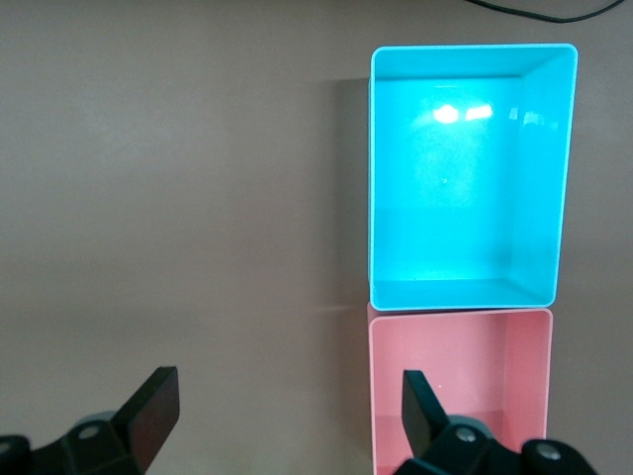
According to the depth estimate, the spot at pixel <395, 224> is 57.8 cm from the camera.
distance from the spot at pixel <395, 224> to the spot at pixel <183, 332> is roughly 37.2 cm
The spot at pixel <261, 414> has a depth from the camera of 62.7 cm.
